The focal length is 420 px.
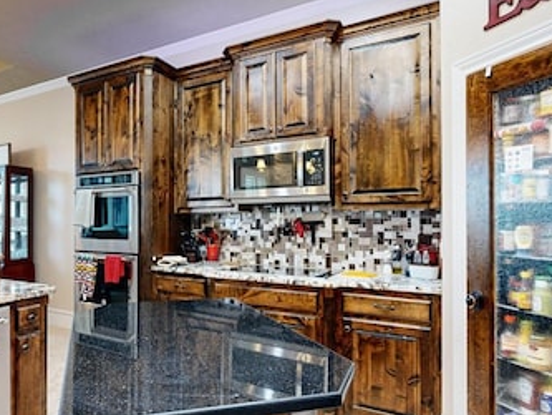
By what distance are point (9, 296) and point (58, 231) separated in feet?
10.1

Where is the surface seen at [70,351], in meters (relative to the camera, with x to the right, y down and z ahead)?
(-0.60, 0.42, 1.11)

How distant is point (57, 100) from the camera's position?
4.63 meters

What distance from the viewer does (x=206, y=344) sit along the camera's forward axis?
1.24 meters

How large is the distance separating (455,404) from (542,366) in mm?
484

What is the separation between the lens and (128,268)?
3.32 meters

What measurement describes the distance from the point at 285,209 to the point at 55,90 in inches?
129

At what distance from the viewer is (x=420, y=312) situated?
2.59 meters

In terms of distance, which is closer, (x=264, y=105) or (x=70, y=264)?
(x=264, y=105)

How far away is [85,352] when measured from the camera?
1083 mm

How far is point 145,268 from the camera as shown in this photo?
332 cm

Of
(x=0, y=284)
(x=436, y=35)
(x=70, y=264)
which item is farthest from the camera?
(x=70, y=264)

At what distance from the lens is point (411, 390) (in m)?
2.59

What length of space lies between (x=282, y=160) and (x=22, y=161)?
3.70 m

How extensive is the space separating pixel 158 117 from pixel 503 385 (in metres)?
2.93

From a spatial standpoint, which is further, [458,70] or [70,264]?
[70,264]

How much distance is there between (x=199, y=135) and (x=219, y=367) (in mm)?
2740

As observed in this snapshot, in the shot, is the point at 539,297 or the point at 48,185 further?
the point at 48,185

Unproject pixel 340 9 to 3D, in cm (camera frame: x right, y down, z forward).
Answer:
(45, -154, 347)

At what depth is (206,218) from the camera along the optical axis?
385 cm

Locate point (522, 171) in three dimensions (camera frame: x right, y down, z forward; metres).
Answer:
(1.09, -0.16, 2.22)

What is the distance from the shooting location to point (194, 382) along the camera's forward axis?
3.10 feet

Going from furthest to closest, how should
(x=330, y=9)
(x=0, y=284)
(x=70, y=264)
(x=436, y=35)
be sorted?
(x=70, y=264)
(x=330, y=9)
(x=436, y=35)
(x=0, y=284)
